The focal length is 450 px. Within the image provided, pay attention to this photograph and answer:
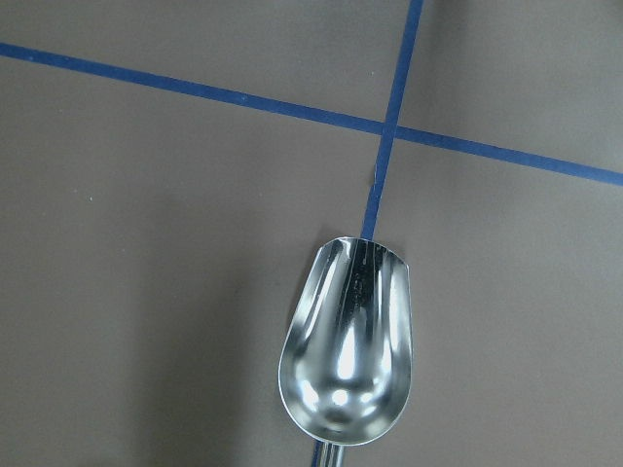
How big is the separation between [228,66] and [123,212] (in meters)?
0.142

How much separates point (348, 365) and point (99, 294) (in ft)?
0.666

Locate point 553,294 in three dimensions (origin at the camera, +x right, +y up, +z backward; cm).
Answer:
(19.6, -5.1, -36.6)

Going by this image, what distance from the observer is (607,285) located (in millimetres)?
367

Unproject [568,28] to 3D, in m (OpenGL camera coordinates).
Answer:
(0.206, 0.164, -0.362)

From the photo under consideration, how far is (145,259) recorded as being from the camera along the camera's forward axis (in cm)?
35.8

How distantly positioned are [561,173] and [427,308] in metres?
0.154

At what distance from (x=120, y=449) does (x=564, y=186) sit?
1.364 ft

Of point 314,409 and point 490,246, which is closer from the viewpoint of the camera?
point 314,409

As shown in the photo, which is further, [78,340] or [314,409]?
[78,340]

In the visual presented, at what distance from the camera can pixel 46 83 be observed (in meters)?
0.353

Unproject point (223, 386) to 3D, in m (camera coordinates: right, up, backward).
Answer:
(-0.072, -0.124, -0.361)

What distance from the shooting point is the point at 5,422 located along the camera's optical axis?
1.173 ft

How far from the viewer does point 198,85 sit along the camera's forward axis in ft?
1.165

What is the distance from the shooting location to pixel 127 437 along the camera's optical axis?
0.360 m

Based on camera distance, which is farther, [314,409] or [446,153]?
[446,153]

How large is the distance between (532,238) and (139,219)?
0.316m

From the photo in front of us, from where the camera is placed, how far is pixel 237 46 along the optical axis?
1.166 ft

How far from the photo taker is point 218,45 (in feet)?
1.165

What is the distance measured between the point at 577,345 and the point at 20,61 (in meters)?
0.501

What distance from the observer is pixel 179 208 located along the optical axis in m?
0.357
